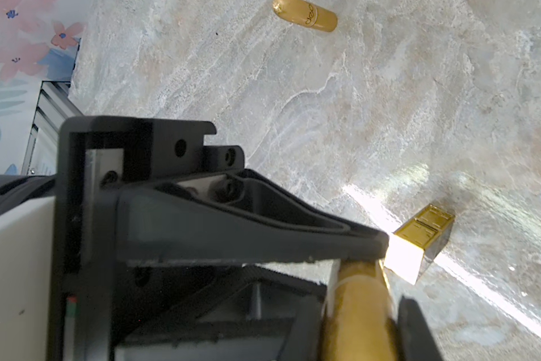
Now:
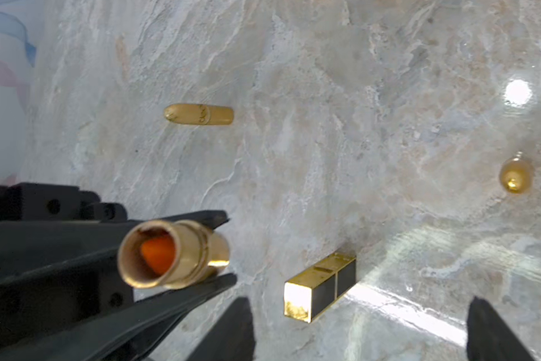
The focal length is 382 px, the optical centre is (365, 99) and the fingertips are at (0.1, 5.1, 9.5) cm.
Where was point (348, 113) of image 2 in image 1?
[484, 57]
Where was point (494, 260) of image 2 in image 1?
out of view
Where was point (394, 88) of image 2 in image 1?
out of view
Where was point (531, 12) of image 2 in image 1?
out of view
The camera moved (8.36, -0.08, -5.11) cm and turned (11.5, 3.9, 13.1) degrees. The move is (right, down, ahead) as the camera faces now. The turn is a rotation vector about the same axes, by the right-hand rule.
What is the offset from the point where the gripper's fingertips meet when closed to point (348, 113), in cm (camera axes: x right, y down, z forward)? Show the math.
Same point in image 1: (484, 57)
Lens distortion: small
Without the rotation = (484, 57) rotated by (-11.5, -3.9, -13.1) degrees = (452, 111)
Parallax in x = 452 - 348 = 104 px
Pixels from centre = 452 - 365 = 87 px
Depth = (focal length * move right - pixels from centre * move ahead) / parallax = (382 * 8.36 - 87 * (-5.11)) / 104 = (3193.52 - (-444.57)) / 104 = 3638.09 / 104 = 35.0 cm
Right of the camera = (x - centre x) * depth / focal length = (348 - 365) * 35.0 / 382 = -1.6 cm
Down from the camera = (y - centre y) * depth / focal length = (113 - 99) * 35.0 / 382 = 1.3 cm
Offset = (right, down, depth) - fingertips = (-1.6, 1.3, 35.0) - (0.1, 5.1, 9.5) = (-1.7, -3.8, 25.5) cm
Would the fingertips close on that exact spot? no
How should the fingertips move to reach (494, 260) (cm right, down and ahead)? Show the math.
Same point in image 1: out of view, so can't triangulate
Depth by eye ~ 28.7 cm
Right of the camera ~ 9.7 cm
Down from the camera ~ 11.2 cm
Offset = (right, down, depth) - fingertips = (9.7, 11.2, 28.7) - (0.1, 5.1, 9.5) = (9.6, 6.1, 19.2) cm
Would the fingertips close on that exact spot? no
